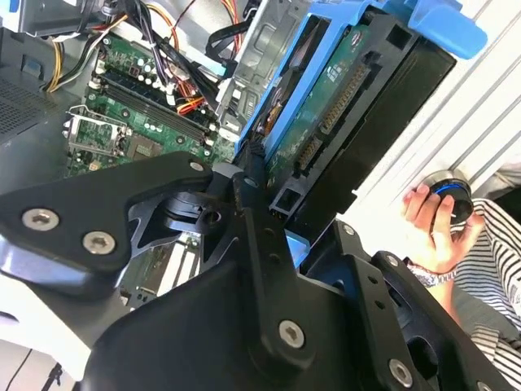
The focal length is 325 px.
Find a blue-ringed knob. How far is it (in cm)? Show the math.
Pixel: (451, 195)
Edge pixels: (438, 171), (469, 216)
Span in pixels = √((469 − 438)² + (216 − 171)²) = 55 px
Physical span ≈ 7.1 cm
Depth = focal length × physical span ÷ span in pixels = 325 × 7.1 ÷ 55 = 42.0 cm
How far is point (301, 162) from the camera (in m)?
0.116
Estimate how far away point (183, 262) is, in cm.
49.8
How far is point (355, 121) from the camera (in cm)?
10.6
